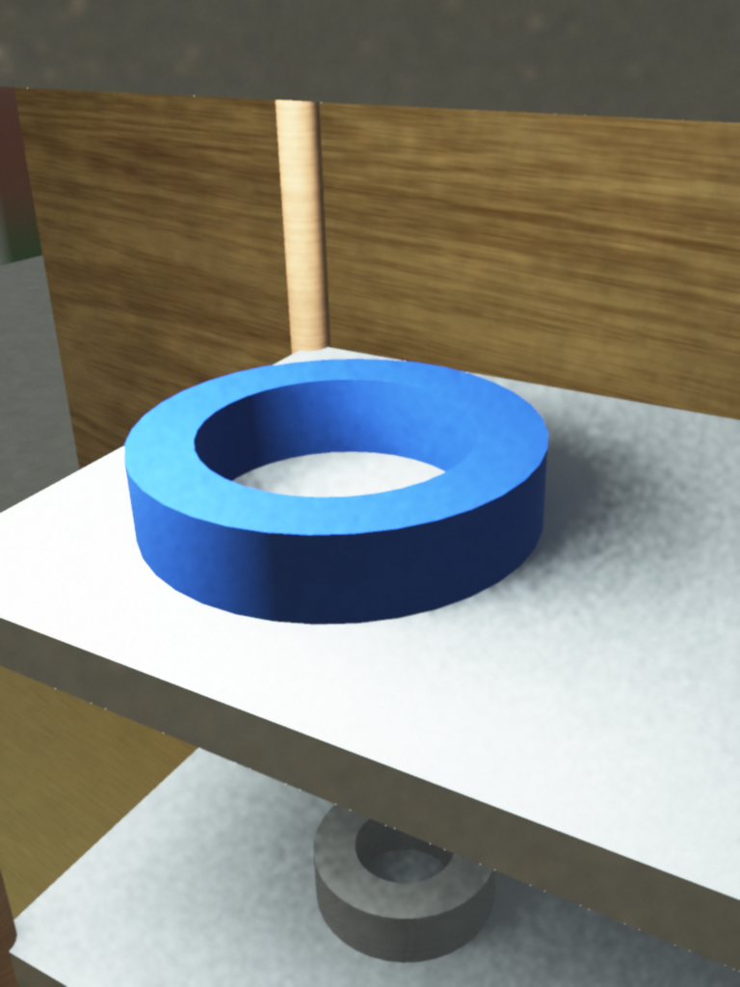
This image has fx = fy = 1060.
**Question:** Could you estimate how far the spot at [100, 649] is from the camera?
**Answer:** 238 mm

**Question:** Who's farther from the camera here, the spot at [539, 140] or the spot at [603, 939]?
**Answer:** the spot at [539, 140]

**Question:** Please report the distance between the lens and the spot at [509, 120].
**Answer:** 818 mm

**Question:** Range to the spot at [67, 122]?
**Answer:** 1199 mm

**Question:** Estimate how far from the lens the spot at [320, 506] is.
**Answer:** 245 mm

